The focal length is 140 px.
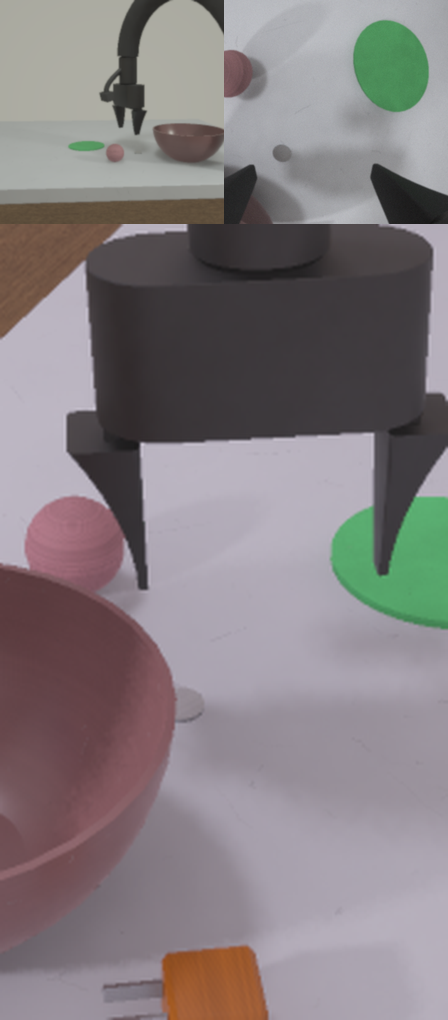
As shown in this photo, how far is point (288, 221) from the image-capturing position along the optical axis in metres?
0.162

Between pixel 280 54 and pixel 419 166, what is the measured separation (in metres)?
0.240

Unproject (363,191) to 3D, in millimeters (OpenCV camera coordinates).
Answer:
(41, 108, 171)

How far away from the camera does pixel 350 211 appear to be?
177mm

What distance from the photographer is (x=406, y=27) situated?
5.48 inches

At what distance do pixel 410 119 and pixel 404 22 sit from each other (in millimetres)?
122

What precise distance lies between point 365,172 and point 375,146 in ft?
0.121

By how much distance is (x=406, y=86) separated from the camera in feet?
0.485

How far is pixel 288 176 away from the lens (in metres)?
0.146

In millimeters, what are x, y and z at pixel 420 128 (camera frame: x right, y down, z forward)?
(117, 19, 169)

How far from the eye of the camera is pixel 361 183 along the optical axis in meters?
0.167

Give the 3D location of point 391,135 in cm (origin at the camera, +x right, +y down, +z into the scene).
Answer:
(6.9, 2.8, 16.1)

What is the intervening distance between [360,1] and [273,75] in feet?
0.414

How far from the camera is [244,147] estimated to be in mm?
129

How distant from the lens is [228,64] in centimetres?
7.7

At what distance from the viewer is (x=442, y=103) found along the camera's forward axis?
6.74 inches
